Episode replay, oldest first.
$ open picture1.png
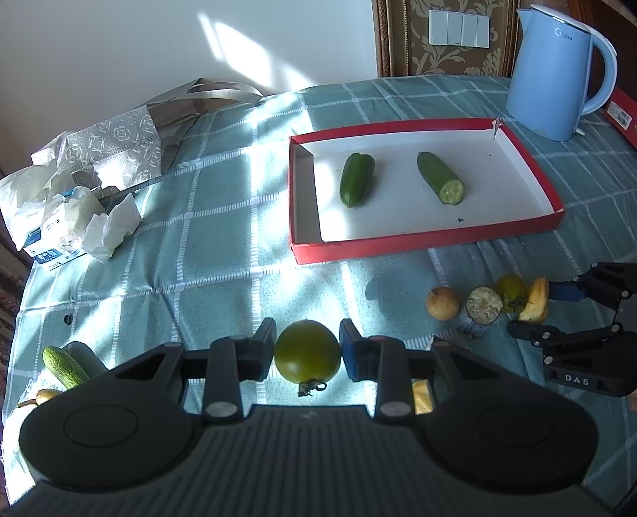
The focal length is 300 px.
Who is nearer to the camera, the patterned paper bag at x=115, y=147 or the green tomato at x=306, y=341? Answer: the green tomato
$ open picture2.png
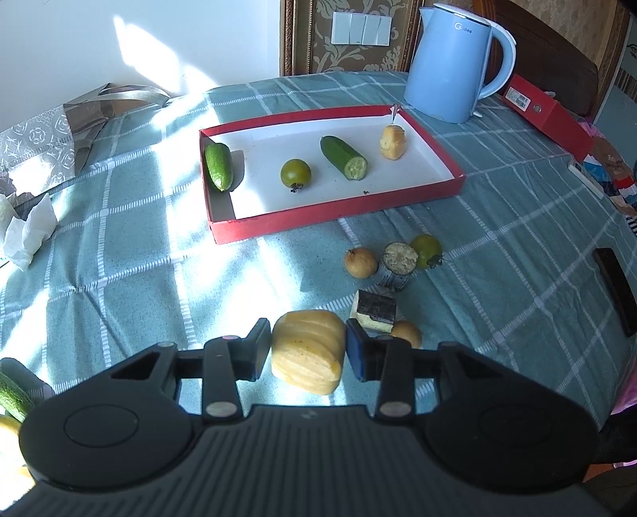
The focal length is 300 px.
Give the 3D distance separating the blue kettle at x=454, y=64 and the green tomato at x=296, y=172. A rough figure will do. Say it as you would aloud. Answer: thirty-nine centimetres
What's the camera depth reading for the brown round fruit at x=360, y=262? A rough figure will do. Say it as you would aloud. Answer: twenty-six centimetres
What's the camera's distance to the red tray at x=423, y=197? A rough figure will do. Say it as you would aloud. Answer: thirty-four centimetres
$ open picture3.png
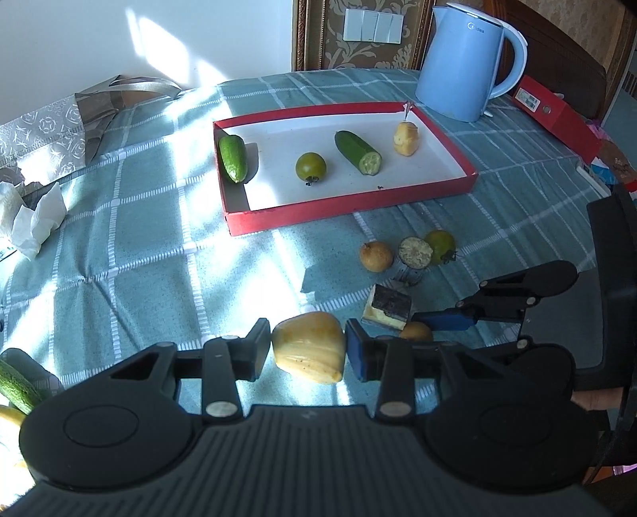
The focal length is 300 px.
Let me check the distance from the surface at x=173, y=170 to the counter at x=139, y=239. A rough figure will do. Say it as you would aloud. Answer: twelve centimetres
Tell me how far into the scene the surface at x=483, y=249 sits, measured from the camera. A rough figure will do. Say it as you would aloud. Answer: thirty centimetres
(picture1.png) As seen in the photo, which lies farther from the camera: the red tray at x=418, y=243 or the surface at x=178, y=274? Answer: the surface at x=178, y=274
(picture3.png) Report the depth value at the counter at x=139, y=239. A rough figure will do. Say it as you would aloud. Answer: twenty-eight centimetres
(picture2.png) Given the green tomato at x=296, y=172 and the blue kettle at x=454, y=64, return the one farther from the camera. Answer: the blue kettle
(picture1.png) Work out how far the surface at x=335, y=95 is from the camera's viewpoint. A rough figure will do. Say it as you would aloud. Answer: forty-nine centimetres
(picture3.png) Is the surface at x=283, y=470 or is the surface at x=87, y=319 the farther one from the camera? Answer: the surface at x=87, y=319
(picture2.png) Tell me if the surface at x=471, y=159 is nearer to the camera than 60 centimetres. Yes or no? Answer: yes
